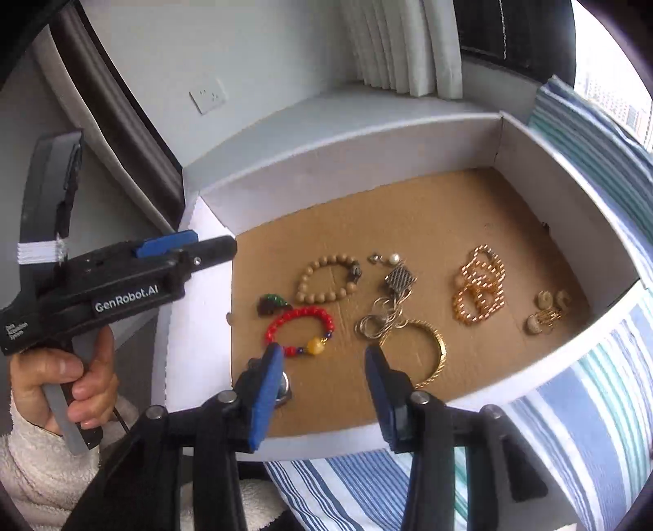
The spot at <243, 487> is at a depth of 19.0cm.
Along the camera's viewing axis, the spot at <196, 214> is 28.2cm out.
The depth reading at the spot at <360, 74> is 62.4cm.
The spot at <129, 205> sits 52.4cm from the camera.
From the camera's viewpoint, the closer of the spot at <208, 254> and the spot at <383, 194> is the spot at <208, 254>.
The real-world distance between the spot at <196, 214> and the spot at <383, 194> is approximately 25.6cm.
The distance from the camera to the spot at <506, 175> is 29.1cm.
